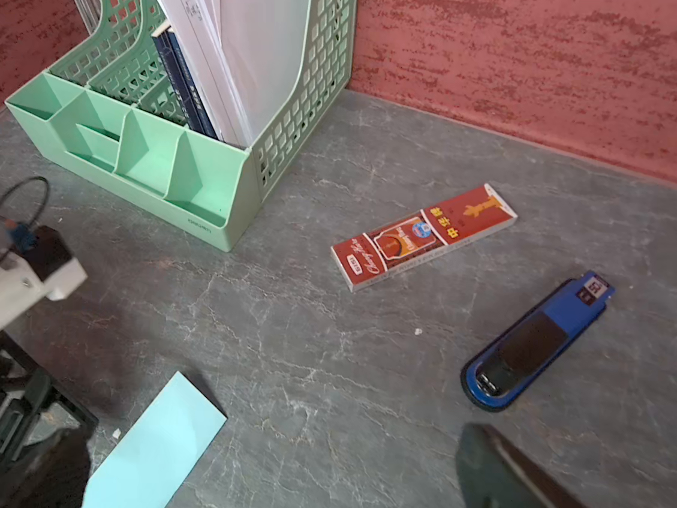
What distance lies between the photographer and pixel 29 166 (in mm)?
487

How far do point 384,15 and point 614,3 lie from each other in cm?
23.1

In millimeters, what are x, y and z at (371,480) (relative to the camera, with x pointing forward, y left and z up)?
(342, -21, -165)

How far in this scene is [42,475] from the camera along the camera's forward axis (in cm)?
7.2

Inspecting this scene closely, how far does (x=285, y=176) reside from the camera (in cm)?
49.6

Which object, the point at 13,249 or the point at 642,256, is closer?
the point at 13,249

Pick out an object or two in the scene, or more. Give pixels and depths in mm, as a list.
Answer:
- blue stapler [539, 343]: 350 mm
- paper [154, 466]: 327 mm

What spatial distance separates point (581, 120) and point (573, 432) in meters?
0.336

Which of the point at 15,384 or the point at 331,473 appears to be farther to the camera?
the point at 331,473

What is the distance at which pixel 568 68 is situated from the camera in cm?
49.0

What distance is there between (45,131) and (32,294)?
275mm

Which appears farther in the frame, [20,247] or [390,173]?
[390,173]

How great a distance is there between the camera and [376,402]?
1.220 ft

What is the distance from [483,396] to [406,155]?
0.273m

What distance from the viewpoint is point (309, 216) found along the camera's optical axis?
46.8 centimetres

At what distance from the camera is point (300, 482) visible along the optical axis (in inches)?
13.23

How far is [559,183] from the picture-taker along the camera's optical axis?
0.508 m

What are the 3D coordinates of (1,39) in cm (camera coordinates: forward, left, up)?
(56.8, 56.9, 33.8)
